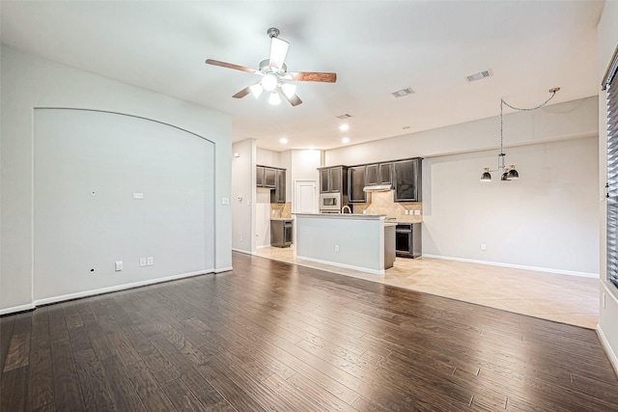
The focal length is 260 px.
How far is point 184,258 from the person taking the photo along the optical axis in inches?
182

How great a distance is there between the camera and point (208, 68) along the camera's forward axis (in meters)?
3.46

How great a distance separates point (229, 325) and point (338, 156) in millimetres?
6428

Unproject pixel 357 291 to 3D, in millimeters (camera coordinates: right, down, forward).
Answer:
(713, 1256, 3828)

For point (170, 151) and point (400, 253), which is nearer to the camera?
point (170, 151)

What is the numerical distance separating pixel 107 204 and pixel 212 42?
2.70 meters

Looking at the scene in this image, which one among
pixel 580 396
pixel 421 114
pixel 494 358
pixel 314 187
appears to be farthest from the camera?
pixel 314 187

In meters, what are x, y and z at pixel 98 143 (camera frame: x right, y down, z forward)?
(-2.99, -0.89, 3.71)

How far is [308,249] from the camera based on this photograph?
6.03m

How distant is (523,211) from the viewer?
5.33 metres

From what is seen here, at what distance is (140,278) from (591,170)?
7908 millimetres

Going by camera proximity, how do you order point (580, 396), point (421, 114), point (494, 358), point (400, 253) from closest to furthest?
point (580, 396) → point (494, 358) → point (421, 114) → point (400, 253)

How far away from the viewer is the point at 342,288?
397cm

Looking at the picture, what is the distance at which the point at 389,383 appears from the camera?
1811 mm

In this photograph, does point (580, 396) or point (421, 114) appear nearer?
point (580, 396)

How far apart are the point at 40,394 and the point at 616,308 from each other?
421cm

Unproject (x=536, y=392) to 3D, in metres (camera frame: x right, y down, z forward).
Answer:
(1.51, 1.23, 1.73)

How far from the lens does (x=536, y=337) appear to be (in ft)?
8.18

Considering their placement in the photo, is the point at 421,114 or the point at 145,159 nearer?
the point at 145,159

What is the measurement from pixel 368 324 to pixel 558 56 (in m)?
3.94

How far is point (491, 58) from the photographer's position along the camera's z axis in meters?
3.23

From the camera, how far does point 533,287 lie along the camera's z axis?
13.3ft

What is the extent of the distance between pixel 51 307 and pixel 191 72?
3.47m
